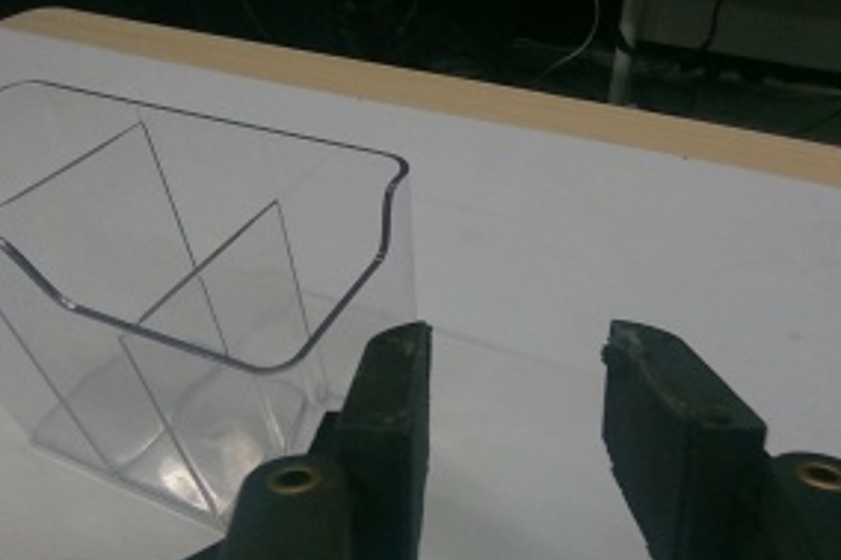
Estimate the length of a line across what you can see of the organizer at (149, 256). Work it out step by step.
Physical size ≈ 11.3 cm
Edge pixels: (78, 461), (152, 104)
Apparent size = sqrt((152 - 78)^2 + (461 - 104)^2) = 365 px
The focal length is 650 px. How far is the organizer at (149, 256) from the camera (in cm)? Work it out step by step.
Distance from the camera = focal length * physical size / apparent size = 650 * 11.3 / 365 = 20.1 cm
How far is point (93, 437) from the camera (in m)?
0.19
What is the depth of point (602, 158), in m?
0.34
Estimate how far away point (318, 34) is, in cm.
146.6
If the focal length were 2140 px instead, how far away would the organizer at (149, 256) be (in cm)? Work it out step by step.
Distance from the camera = focal length * physical size / apparent size = 2140 * 11.3 / 365 = 66.3 cm
